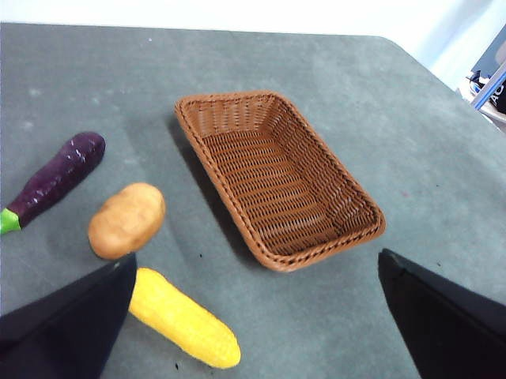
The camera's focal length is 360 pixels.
A curtain drawn sideways across the camera's view hides the purple eggplant sooner than the yellow corn. Was it drawn from the right or left?
left
Viewed in portrait after an anticlockwise quarter-turn, does the purple eggplant lie toward the top or bottom?
bottom
Nudging the tan potato sideways with fingers on its left side in the camera's view: away from the gripper or toward the gripper?
toward the gripper
Pushing the tan potato from its left side in the image, would it travel toward the middle or the edge of the photo?
the middle
